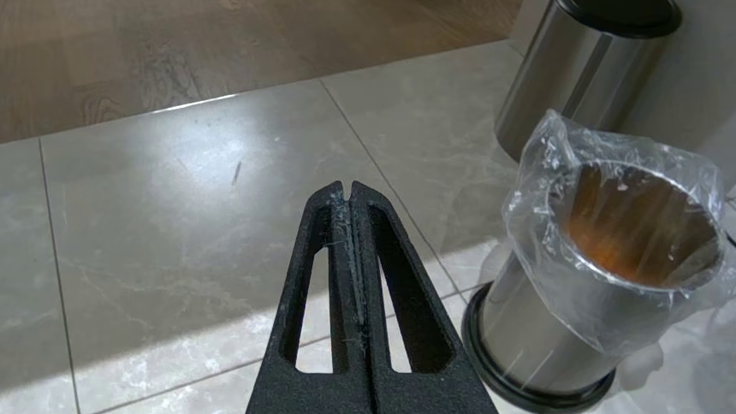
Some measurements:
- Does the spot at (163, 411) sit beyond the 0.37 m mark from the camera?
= Yes
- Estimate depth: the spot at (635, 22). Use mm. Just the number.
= 955
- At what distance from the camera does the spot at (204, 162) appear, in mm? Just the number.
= 1073
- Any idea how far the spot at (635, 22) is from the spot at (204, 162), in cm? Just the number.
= 78.0
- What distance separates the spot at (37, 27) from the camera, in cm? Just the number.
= 132.4
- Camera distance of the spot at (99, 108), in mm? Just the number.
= 1146
